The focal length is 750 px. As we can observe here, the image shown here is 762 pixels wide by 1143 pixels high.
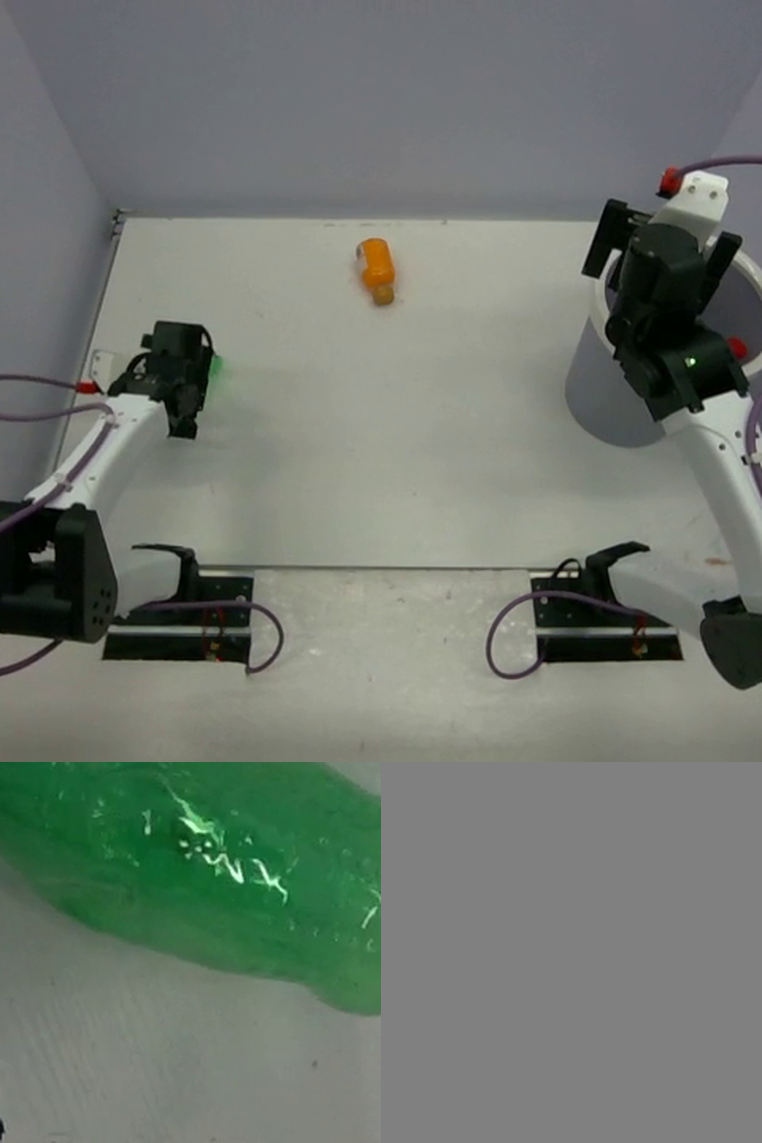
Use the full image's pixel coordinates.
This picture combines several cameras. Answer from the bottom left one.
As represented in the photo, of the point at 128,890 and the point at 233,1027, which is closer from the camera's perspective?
the point at 128,890

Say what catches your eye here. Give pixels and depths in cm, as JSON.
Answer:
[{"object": "green bottle", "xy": [202, 848], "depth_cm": 16.9}]

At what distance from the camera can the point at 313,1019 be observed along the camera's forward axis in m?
0.250

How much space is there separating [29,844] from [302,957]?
0.072 m

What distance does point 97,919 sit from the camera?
0.621 feet

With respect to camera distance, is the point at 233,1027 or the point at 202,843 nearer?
the point at 202,843

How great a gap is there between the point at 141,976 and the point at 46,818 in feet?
0.220

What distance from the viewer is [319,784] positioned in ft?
0.585

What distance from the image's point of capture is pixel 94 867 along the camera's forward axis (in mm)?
174

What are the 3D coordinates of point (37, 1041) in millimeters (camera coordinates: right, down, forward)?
(-43, 25, 213)

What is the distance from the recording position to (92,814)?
0.165m

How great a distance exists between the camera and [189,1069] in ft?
0.769

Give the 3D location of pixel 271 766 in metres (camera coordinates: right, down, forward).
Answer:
(0.019, -0.042, 0.174)

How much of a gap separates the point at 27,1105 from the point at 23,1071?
0.011 metres

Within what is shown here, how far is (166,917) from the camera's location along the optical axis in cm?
18.4

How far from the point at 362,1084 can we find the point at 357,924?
9.9 centimetres

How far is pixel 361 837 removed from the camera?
0.586 ft

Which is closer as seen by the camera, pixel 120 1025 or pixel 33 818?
pixel 33 818
